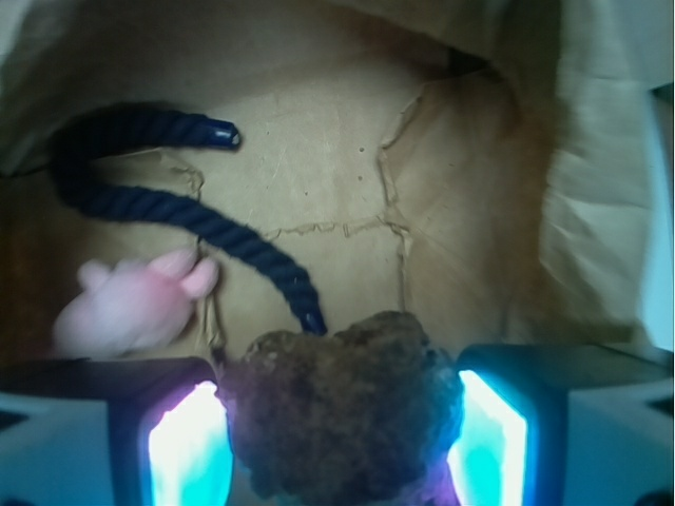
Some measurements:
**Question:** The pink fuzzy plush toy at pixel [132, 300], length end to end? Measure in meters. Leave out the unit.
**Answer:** 0.069

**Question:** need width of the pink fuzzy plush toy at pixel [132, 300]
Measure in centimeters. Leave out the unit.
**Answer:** 4.2

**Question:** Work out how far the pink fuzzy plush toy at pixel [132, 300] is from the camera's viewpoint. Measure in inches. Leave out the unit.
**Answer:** 5.9

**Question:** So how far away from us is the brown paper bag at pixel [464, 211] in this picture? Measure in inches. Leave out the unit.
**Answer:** 7.3

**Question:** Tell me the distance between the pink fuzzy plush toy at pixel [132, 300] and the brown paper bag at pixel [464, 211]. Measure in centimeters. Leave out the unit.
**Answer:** 16.9

